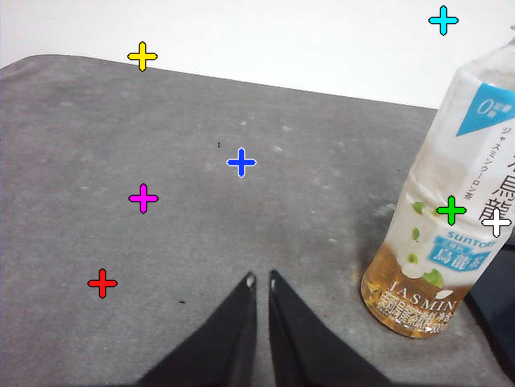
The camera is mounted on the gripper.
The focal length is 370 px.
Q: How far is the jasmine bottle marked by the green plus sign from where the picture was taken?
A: Approximately 20.3 cm.
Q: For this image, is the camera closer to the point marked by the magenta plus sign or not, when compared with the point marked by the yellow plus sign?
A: Yes.
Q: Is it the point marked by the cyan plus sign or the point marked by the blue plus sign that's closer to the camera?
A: the point marked by the blue plus sign
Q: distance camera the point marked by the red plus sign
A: That's 26.0 cm.
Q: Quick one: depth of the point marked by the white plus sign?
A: Its depth is about 19.2 cm.
